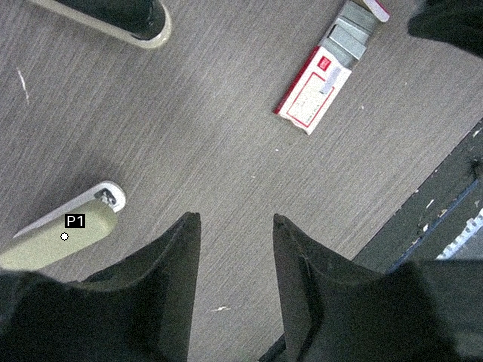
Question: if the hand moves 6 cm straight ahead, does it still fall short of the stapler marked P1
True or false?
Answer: false

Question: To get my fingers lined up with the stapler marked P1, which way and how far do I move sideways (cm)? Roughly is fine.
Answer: left by 13 cm

